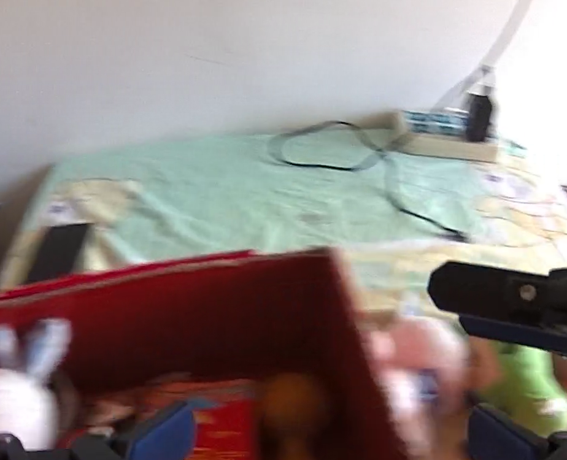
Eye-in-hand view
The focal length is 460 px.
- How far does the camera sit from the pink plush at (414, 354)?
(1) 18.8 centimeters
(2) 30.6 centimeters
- (2)
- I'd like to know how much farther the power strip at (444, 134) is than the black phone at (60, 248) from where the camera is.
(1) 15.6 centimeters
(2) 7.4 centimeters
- (1)
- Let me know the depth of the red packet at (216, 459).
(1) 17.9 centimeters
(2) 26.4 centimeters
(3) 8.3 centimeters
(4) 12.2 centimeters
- (2)
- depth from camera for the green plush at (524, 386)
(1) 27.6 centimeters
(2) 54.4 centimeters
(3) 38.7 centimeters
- (1)
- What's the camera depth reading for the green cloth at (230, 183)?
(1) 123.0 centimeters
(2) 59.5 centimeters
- (2)
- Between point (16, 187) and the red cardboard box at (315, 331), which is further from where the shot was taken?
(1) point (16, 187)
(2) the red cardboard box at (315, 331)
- (1)
